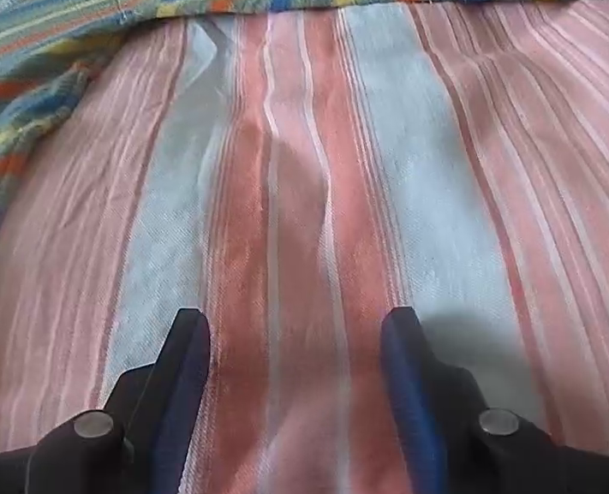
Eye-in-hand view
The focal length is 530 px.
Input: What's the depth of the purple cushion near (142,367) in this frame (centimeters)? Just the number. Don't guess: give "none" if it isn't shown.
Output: none
Input: how far away is pixel (505,74) from the camera in this shot
Measure in centimeters. Just the number.
Output: 16.7
Input: Locate the pink-striped bed with one point. Don't guess: give "none" if it isn't shown.
Output: (585,157)
Input: At what distance from the camera does pixel (589,35) appear (centimeters)? Just the number.
Output: 16.2
